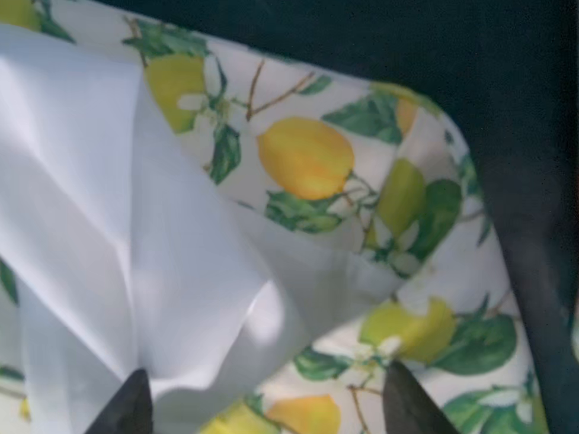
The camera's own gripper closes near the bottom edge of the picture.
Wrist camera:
the lemon cloth at (306, 232) left or right of hand: Right.
the lemon cloth at (306, 232) depth (from camera): 11 cm.
